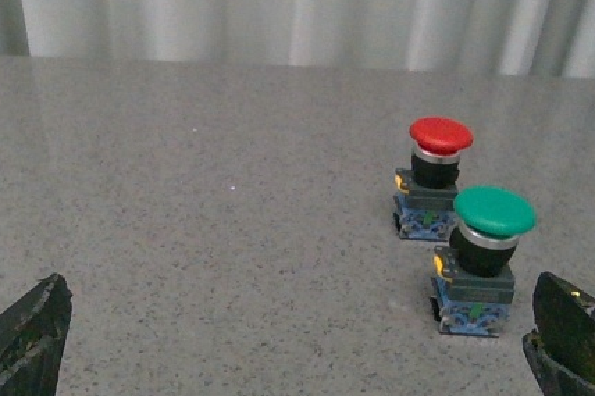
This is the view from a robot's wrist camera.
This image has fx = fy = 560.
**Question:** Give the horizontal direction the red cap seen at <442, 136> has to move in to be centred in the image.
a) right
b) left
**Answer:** b) left

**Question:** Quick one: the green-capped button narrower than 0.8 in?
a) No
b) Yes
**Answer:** a) No

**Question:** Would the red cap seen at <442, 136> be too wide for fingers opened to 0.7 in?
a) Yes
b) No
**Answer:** a) Yes

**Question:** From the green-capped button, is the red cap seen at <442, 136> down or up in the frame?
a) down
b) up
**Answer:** b) up

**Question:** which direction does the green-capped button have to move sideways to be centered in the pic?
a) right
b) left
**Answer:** b) left

